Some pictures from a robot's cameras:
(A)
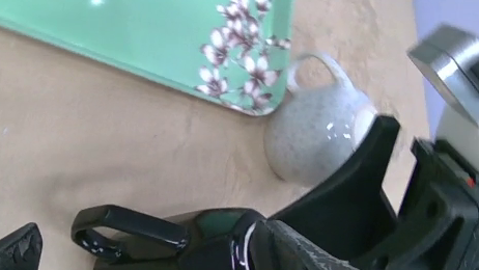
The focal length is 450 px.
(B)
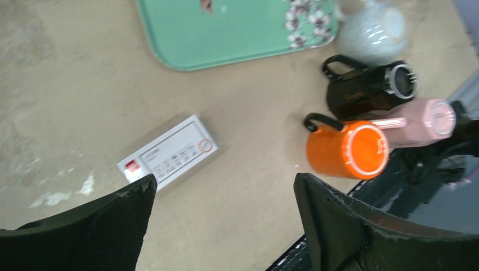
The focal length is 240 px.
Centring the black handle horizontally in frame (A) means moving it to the right.
